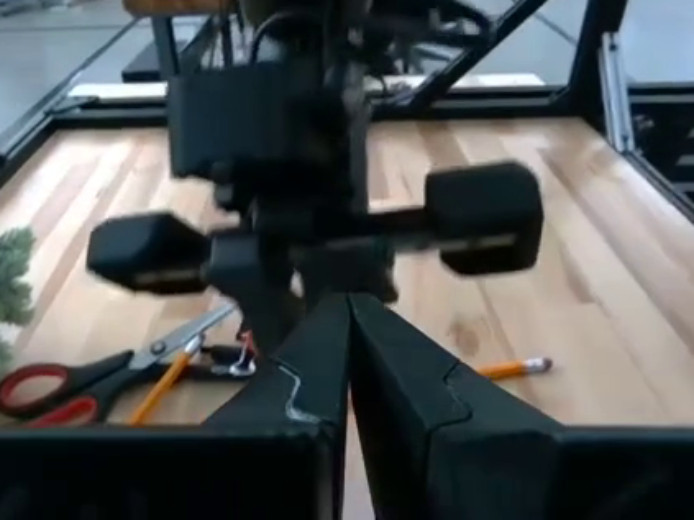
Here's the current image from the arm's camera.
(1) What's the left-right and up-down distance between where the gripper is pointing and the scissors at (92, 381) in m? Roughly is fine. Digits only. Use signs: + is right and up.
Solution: (-0.15, -0.16)
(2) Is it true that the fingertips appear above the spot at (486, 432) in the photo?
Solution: yes
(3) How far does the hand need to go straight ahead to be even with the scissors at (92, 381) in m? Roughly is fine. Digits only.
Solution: 0.20
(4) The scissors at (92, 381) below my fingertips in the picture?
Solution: yes
